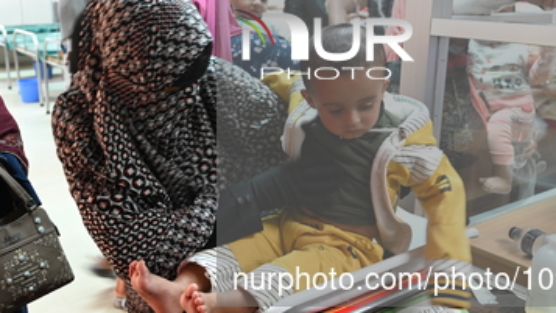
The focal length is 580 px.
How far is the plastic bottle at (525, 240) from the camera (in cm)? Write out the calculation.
Opposite edges: (513, 226), (537, 249)
Real size ≈ 8.0 cm
Apparent size = sqrt((537 - 513)^2 + (249 - 226)^2) = 33 px
Distance = focal length * real size / apparent size = 580 * 8.0 / 33 = 140.6 cm
